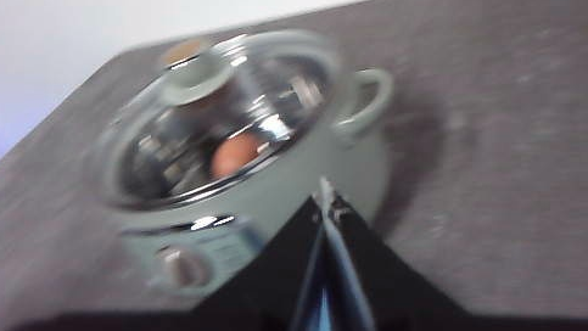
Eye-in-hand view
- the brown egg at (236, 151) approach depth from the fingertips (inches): 13.1
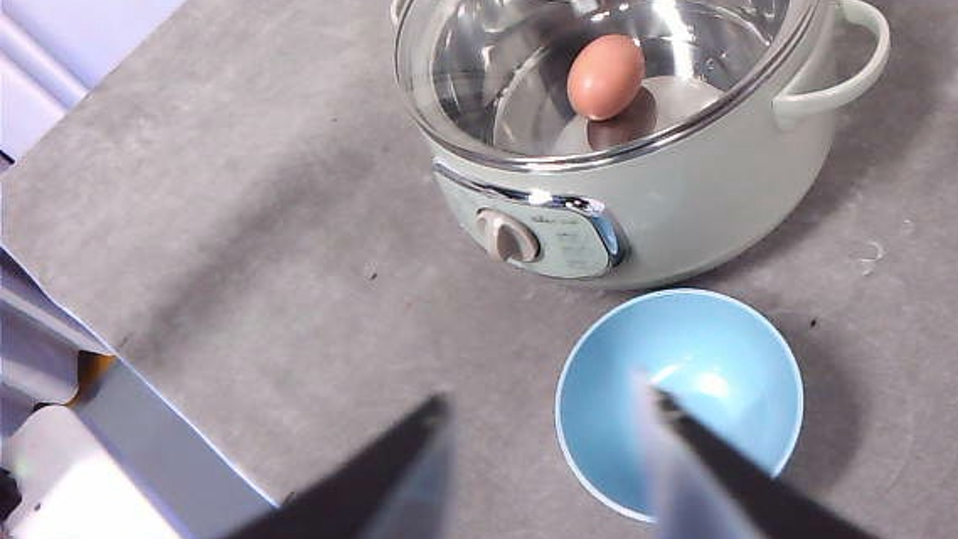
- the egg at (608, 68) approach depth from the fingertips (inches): 13.8
